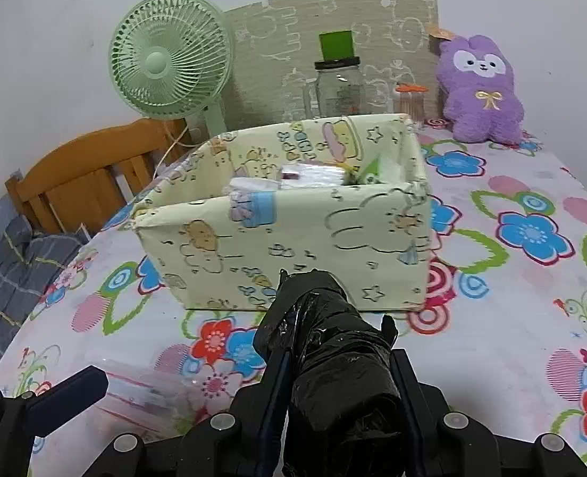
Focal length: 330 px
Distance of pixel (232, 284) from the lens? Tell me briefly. About 0.224 m.
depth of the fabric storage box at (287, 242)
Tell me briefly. Estimated at 0.192 m.
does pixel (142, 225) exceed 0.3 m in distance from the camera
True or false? false
